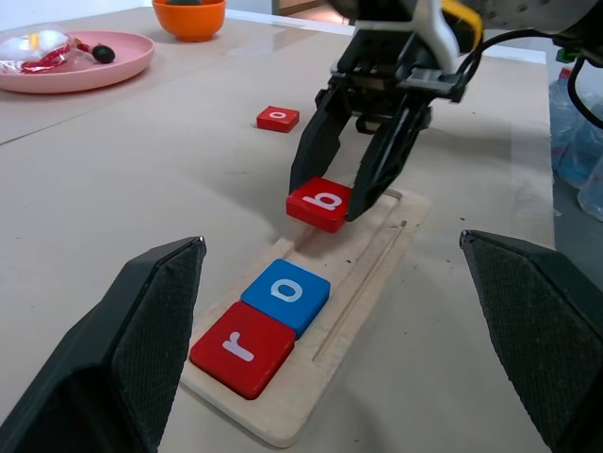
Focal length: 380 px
Input: To pick up the blue block at (289, 293), how wide is it across? Don't use digits.
Output: Three centimetres.
Input: Estimate, in the real 3D scene, the distance from the blue block at (289, 293) to the red block at (241, 351). Don't use digits.
Output: Three centimetres.
Input: How much jaw opening does the red block at (241, 351) require? Don't use digits.
Output: Three centimetres.
Input: How do the blue block at (289, 293) and the red block at (241, 351) compare, which is closer to the camera?
Output: The red block.
